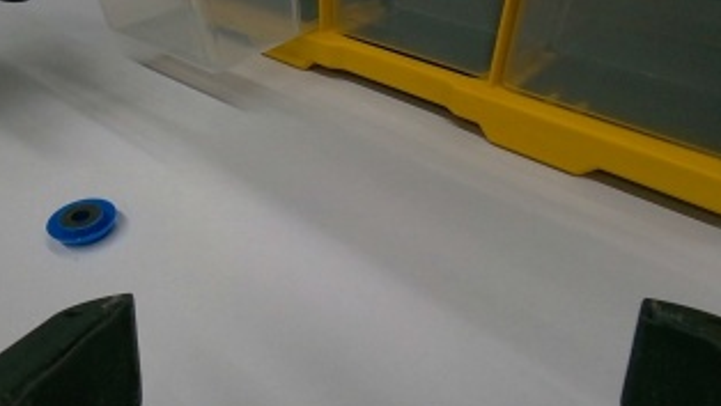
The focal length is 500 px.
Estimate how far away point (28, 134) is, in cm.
28.2
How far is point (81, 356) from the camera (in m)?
0.073
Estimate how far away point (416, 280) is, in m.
0.198
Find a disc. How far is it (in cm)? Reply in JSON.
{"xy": [83, 221], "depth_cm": 21.9}
